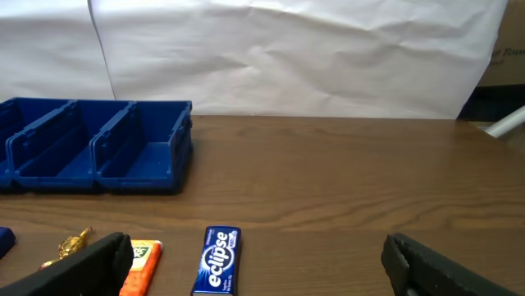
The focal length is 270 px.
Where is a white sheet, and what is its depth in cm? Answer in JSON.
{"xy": [287, 57], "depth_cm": 55.8}
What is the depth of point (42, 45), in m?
0.528
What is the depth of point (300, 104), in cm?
61.2
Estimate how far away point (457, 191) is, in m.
0.406
